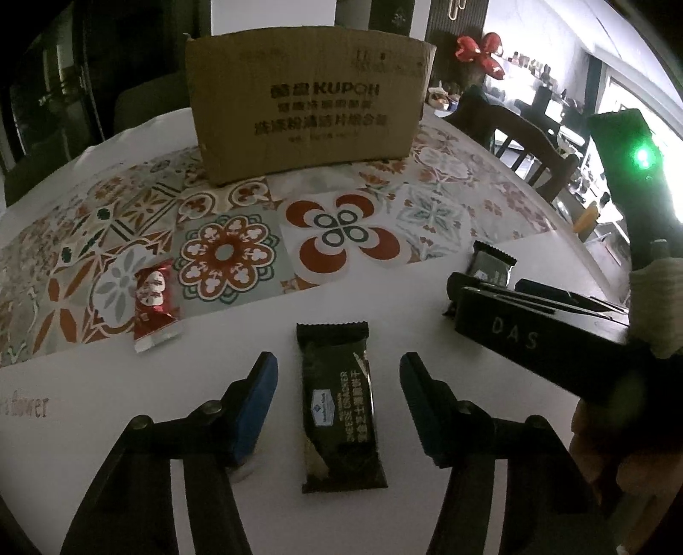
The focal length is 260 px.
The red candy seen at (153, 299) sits 0.131 m from the camera.
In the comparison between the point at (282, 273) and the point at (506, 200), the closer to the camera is the point at (282, 273).
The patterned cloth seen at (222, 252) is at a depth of 0.179 m.
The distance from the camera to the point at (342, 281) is 0.172 m.
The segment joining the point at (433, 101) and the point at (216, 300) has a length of 2.392 m.
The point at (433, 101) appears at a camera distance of 1.695 m.
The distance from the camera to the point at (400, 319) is 0.159 m.
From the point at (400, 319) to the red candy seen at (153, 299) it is 0.154 m.
